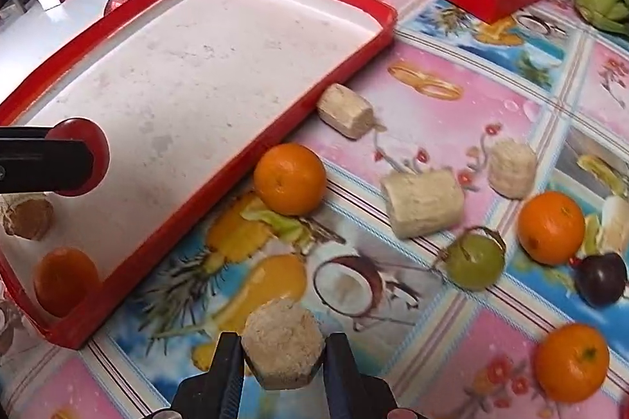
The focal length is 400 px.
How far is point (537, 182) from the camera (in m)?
0.189
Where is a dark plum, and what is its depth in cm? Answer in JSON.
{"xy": [602, 279], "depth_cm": 14.0}
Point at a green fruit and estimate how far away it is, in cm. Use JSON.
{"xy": [475, 260], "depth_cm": 15.4}
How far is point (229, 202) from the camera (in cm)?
21.4
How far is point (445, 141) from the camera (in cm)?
21.1
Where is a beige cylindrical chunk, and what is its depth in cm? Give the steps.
Pixel: (283, 347)
Opposite edges: (268, 302), (299, 387)
Size in the image = sqrt((299 - 268)^2 + (387 - 302)^2) = 90 px
Real size: about 2.7 cm
Depth = focal length * real size / size in the image = 400 * 2.7 / 90 = 12.0 cm
